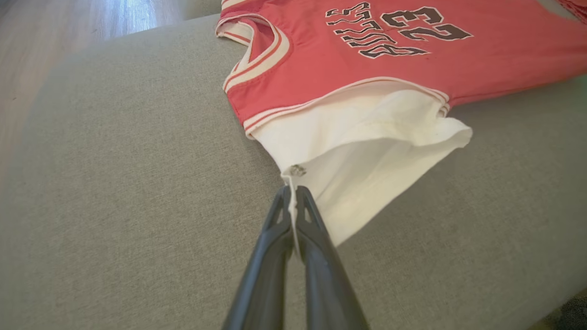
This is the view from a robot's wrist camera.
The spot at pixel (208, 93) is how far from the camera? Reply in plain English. The depth of the spot at pixel (208, 93) is 24.0 centimetres.
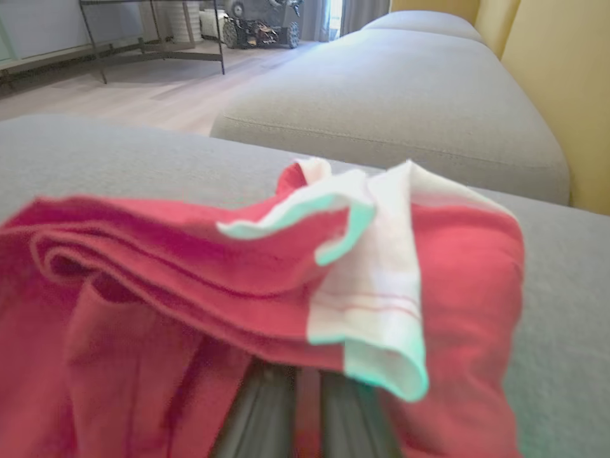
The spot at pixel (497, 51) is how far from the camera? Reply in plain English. The depth of the spot at pixel (497, 51) is 123.5 centimetres.
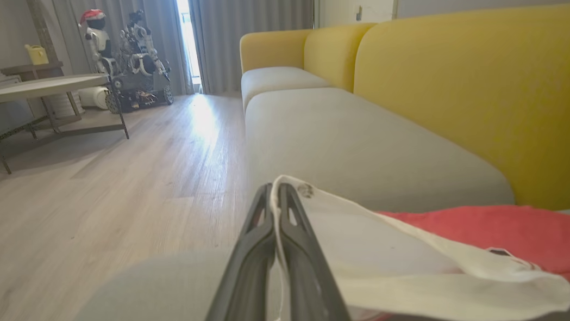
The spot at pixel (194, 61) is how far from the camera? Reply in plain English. The depth of the spot at pixel (194, 61) is 338.0 centimetres.
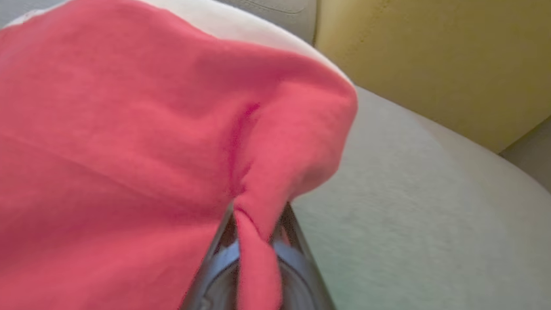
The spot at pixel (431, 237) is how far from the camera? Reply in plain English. The depth of the spot at pixel (431, 237) is 19.6 centimetres.
